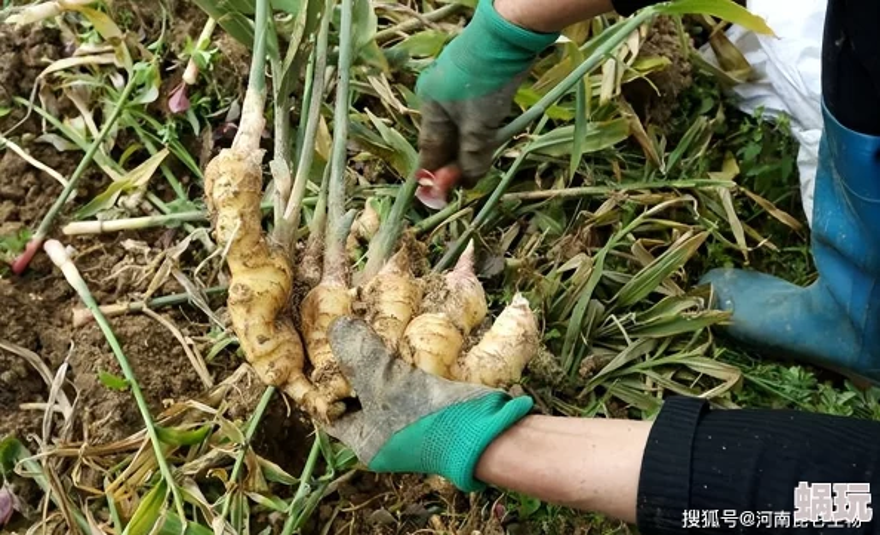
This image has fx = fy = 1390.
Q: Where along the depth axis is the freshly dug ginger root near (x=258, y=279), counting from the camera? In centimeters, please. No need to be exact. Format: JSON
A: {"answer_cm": 101}
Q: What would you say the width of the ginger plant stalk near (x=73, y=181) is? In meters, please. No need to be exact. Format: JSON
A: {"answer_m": 0.01}
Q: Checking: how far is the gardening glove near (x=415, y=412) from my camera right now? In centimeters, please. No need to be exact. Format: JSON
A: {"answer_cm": 94}
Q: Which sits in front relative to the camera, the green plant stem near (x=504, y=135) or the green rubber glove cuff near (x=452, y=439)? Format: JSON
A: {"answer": "green rubber glove cuff"}
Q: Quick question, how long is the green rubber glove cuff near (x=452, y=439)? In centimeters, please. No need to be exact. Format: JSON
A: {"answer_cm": 12}
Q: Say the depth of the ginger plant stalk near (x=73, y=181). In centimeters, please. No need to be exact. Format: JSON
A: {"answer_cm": 125}
